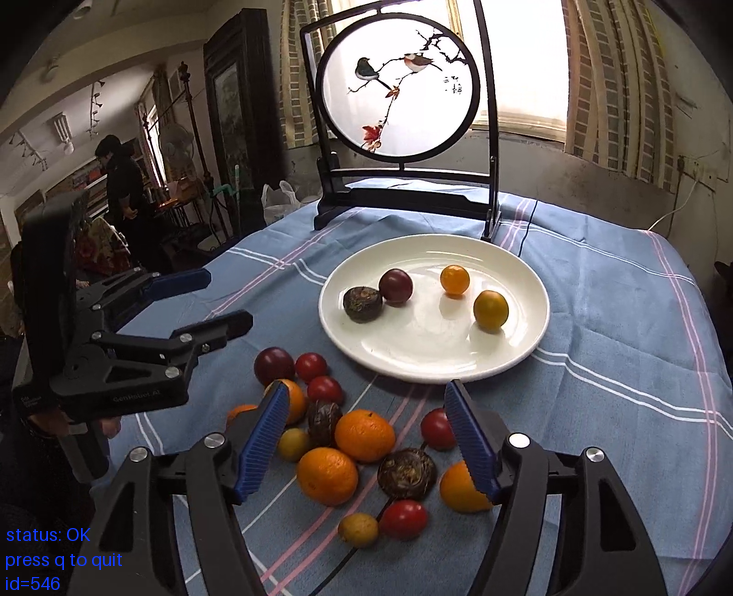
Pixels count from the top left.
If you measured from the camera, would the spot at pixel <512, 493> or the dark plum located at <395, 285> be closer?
spot at pixel <512, 493>

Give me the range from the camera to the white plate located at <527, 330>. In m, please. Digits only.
0.250

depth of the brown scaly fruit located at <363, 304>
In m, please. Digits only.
0.301

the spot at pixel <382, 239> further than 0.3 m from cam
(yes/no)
yes

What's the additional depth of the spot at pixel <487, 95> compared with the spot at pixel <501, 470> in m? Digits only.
0.236

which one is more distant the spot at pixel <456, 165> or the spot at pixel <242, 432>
spot at pixel <456, 165>

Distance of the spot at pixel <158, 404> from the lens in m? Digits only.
0.103

